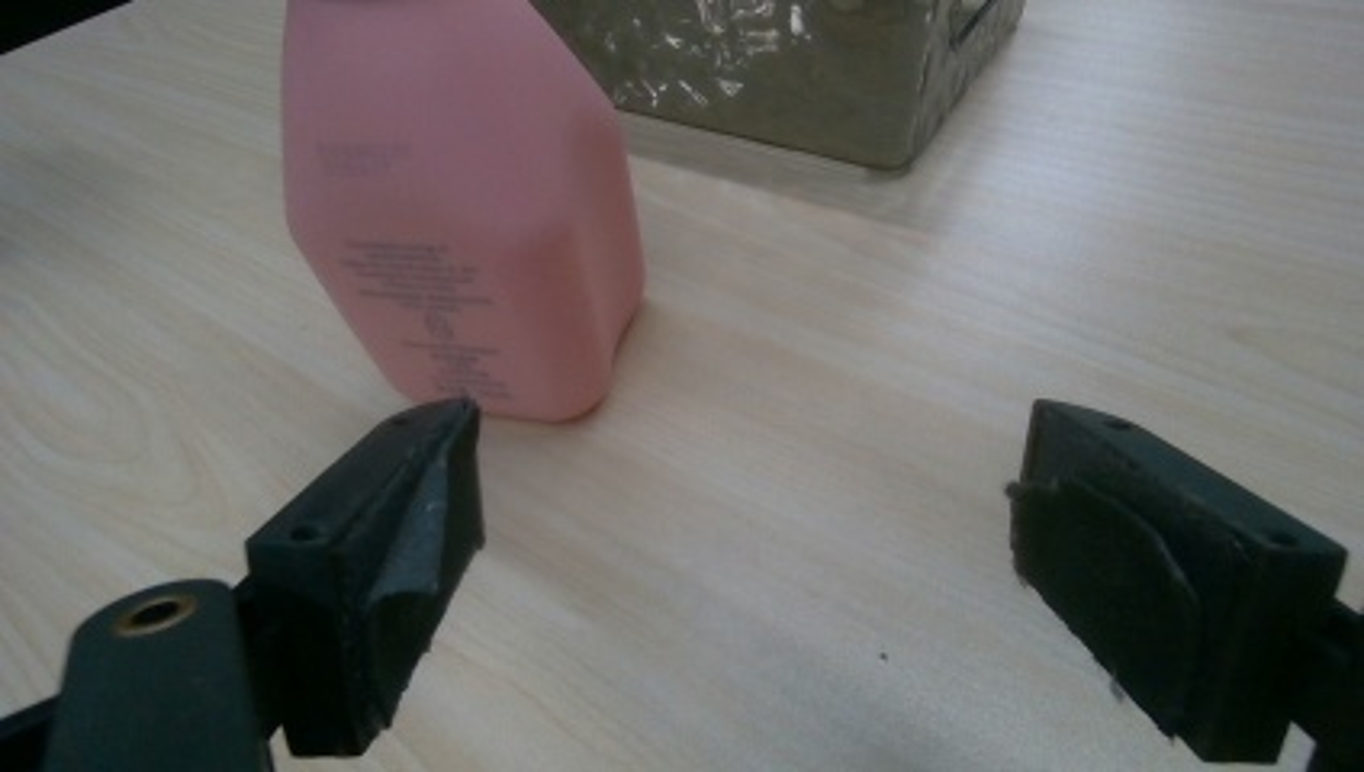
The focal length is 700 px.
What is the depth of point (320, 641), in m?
0.065
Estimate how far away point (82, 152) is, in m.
0.344
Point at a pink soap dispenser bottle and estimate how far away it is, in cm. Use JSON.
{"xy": [461, 201], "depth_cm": 14.4}
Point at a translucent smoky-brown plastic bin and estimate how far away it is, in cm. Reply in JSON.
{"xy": [831, 78], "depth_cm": 24.1}
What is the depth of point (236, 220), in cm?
29.0
